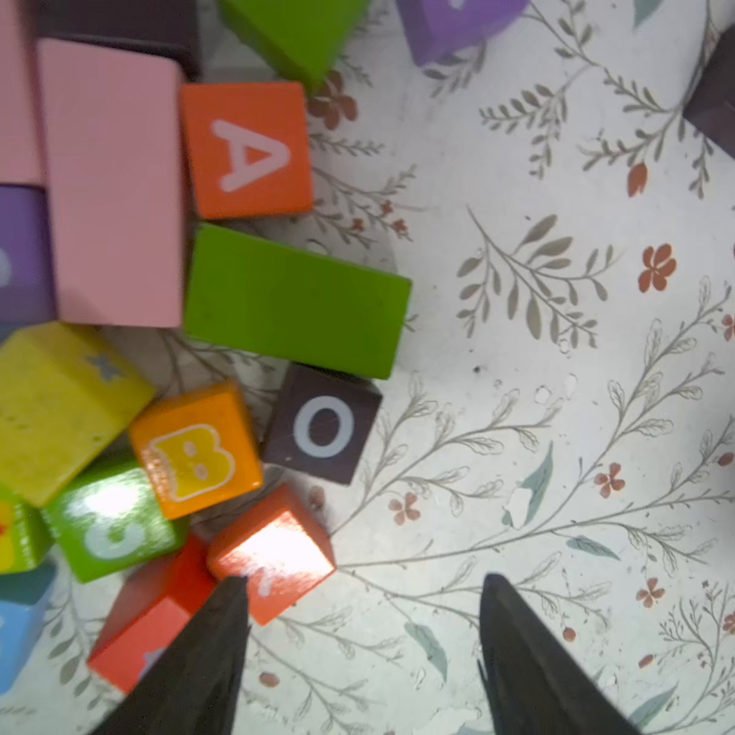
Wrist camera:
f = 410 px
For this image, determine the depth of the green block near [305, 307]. 11.8 cm.
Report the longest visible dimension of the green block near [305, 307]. 6.0 cm.
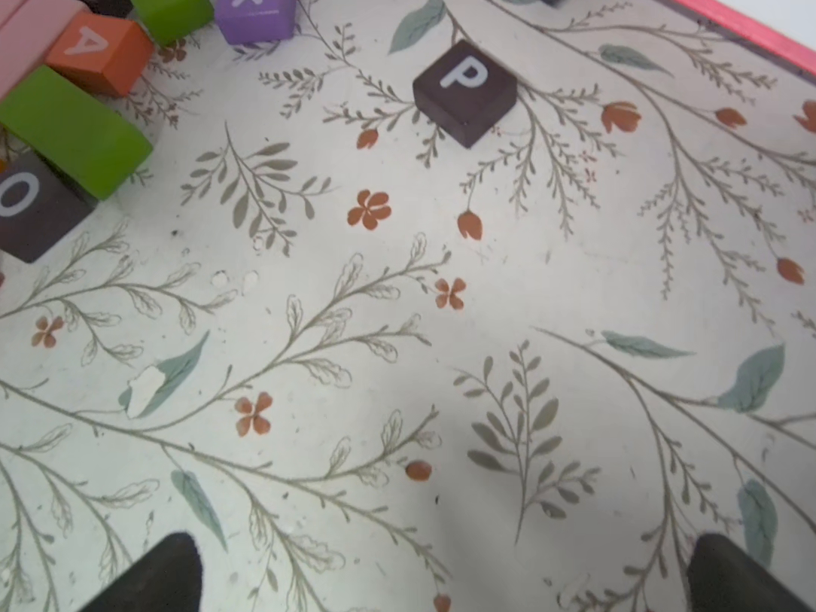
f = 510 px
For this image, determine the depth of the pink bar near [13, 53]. 22.2 cm.
